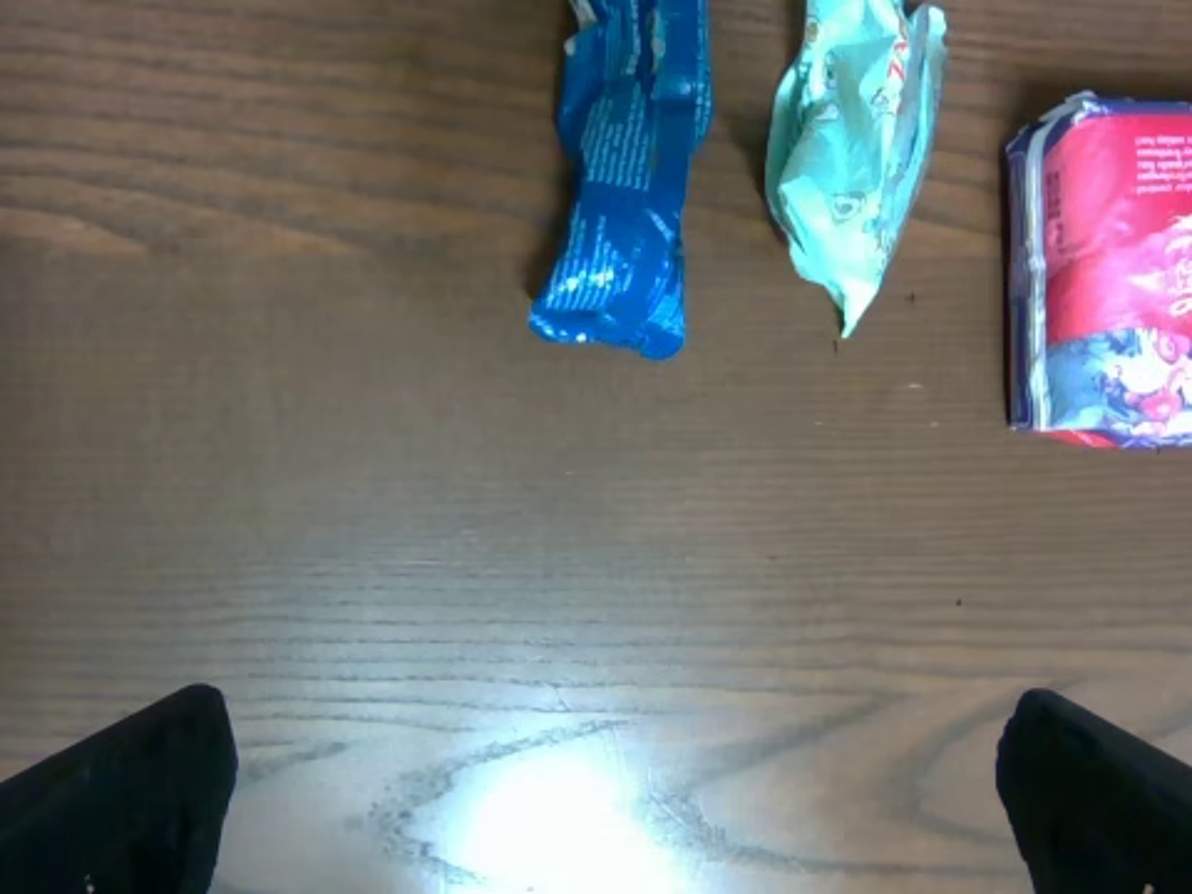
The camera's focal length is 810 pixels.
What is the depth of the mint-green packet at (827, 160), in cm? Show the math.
Physical span ≈ 5.6 cm
Edges: (769, 150), (921, 177)
Apparent span = √((921 − 769)² + (177 − 150)²) = 154 px
Distance from the camera = focal length × physical span / apparent span = 810 × 5.6 / 154 = 29.5 cm
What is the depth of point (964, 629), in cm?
33.5
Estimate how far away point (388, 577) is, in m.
0.298
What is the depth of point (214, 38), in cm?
27.9
